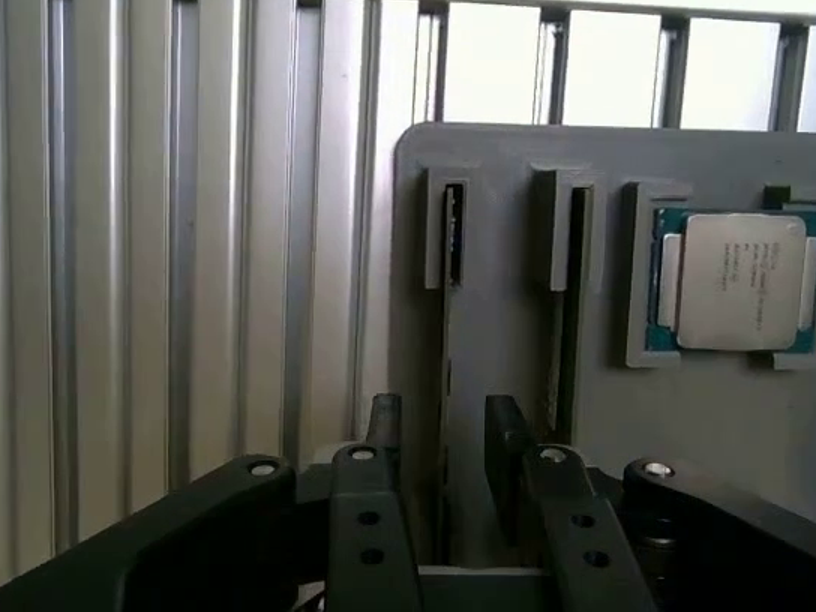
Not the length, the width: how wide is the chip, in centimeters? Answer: 5.1 cm
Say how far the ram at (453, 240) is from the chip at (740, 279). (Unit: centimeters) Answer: 9.0 cm
